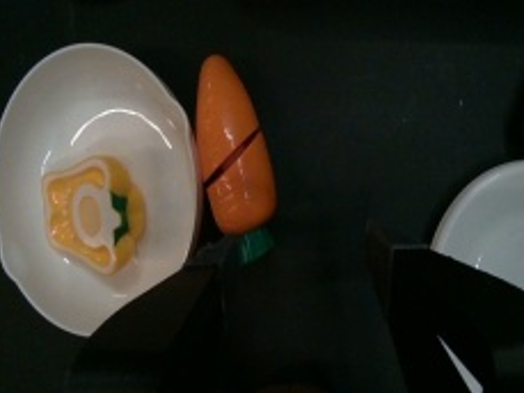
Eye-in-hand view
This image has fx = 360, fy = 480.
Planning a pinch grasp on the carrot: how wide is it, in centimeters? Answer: 3.3
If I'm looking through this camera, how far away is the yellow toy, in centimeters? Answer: 19.3
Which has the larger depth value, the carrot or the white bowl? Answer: white bowl
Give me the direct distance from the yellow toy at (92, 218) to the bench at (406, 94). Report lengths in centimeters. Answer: 18.1
